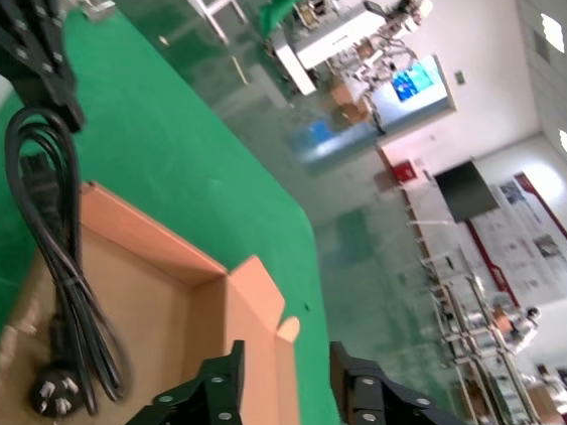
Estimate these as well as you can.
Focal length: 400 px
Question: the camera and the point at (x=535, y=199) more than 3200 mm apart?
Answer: Yep.

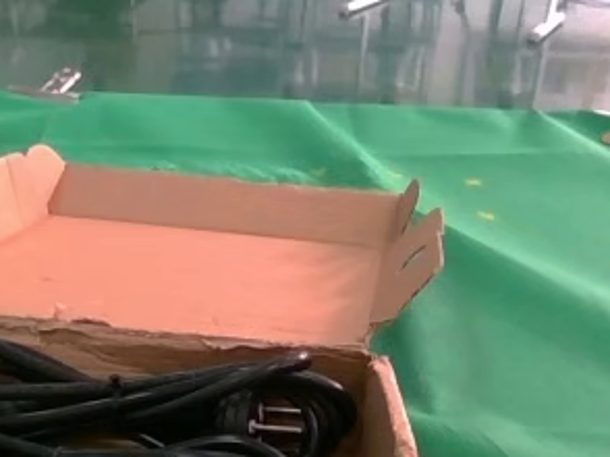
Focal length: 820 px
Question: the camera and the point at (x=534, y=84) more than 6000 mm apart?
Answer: Nope.

